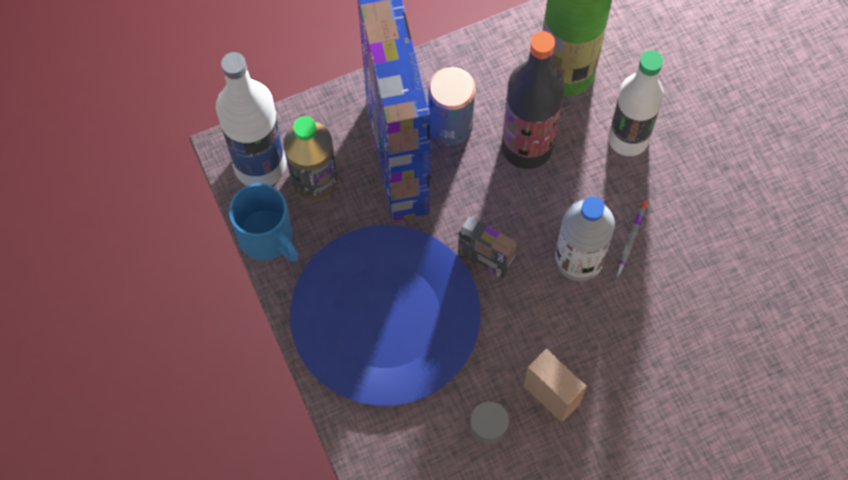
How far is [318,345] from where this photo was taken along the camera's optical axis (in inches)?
76.00

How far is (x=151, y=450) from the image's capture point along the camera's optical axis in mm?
2561

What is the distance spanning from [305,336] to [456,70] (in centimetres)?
42.6

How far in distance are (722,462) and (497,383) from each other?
31.8 centimetres

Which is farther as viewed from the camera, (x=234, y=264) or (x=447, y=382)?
(x=234, y=264)

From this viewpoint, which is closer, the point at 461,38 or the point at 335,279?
the point at 335,279

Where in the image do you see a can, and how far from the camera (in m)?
[451, 106], 1.944 m

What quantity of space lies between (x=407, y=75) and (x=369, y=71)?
0.12 metres

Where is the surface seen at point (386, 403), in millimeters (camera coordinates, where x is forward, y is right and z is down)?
(1895, -51, 221)

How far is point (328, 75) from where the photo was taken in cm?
285.0

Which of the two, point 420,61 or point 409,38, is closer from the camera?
point 409,38

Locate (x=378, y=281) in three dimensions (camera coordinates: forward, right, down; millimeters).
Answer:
(1973, -64, 58)

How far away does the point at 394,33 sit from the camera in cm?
177.0

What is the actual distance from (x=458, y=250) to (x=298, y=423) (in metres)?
0.74

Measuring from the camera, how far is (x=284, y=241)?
1915 mm

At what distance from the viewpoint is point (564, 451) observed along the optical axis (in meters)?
1.89

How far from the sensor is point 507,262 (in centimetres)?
193.1

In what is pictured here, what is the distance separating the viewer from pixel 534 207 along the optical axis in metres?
2.02
